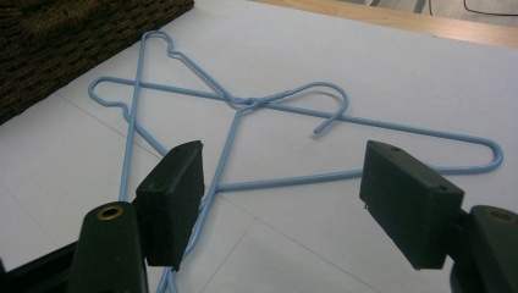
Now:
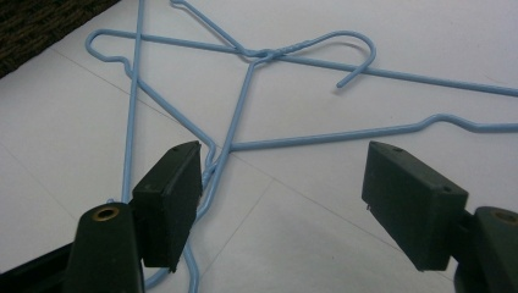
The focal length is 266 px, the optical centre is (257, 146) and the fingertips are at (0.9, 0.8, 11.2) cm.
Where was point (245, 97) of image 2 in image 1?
[232, 141]
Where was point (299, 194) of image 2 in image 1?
[279, 233]
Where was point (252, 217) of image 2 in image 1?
[234, 255]
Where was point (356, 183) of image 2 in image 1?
[331, 222]
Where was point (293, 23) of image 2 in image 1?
[277, 74]
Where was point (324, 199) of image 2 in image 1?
[301, 237]
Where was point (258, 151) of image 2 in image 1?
[242, 192]
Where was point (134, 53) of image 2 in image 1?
[133, 98]
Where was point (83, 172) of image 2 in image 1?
[78, 211]
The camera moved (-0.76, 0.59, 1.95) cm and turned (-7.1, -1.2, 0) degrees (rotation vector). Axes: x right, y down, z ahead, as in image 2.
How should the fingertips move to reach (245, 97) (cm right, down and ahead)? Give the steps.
Same point in image 1: (232, 141)
Lens distortion: small
With the camera's turn undone = (232, 141) rotated by (7.1, 1.2, 0) degrees = (237, 108)
Parallax in y = 108 − 97 = 11 px
Pixels from centre = 108 − 146 = -38 px
Depth = (focal length × move down − pixels from centre × move ahead) ÷ parallax = (266 × 0.59 − (-38) × 1.95) ÷ 11 = (156.94 − (-74.1)) ÷ 11 = 231.04 ÷ 11 = 21.0 cm
Right of the camera = (x − centre x) × depth ÷ focal length = (245 − 257) × 21.0 ÷ 266 = -0.9 cm
Down from the camera = (y − centre y) × depth ÷ focal length = (97 − 146) × 21.0 ÷ 266 = -3.9 cm
Offset = (right, down, depth) − fingertips = (-0.9, -3.9, 21.0) − (0.9, 0.8, 11.2) = (-1.8, -4.7, 9.8) cm
Between the fingers? no
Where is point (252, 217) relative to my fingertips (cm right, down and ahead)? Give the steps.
Same point in image 1: (234, 255)
Lens distortion: small, but the parallax is too slight for a reliable depth
Depth by eye ≈ 15.5 cm
Right of the camera = (x − centre x) × depth ÷ focal length = (252 − 257) × 15.5 ÷ 266 = -0.3 cm
Down from the camera = (y − centre y) × depth ÷ focal length = (217 − 146) × 15.5 ÷ 266 = 4.1 cm
Offset = (right, down, depth) − fingertips = (-0.3, 4.1, 15.5) − (0.9, 0.8, 11.2) = (-1.2, 3.3, 4.3) cm
Between the fingers? no
